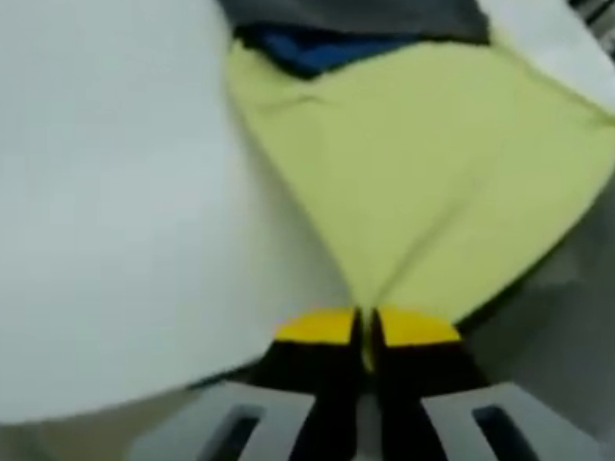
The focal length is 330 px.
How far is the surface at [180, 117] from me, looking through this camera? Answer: 8.0 inches
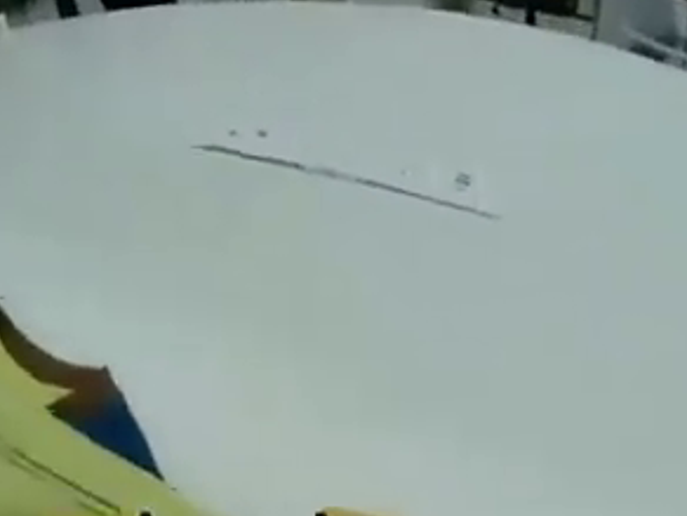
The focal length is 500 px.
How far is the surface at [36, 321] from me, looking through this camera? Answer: 11.8 inches
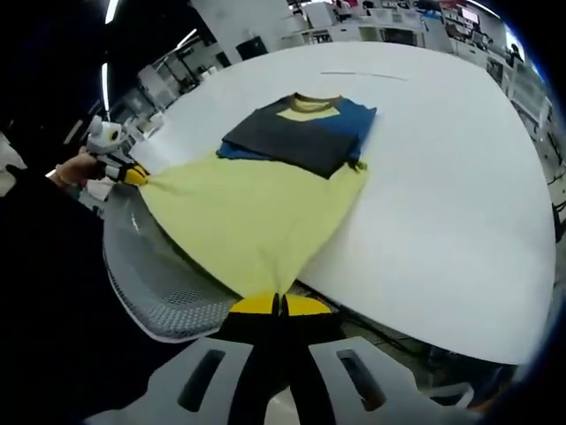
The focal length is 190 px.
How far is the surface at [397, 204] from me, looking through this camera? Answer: 8.1 inches
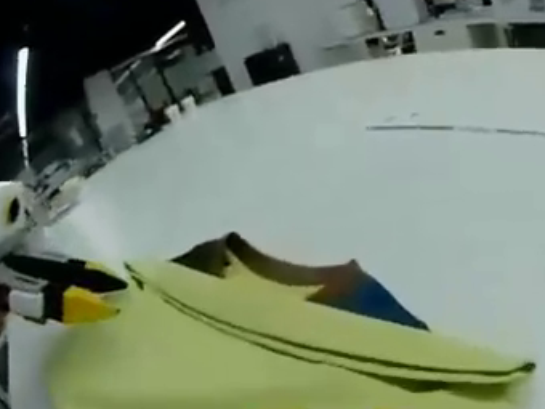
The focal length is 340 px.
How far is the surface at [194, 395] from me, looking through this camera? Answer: 7.1 inches
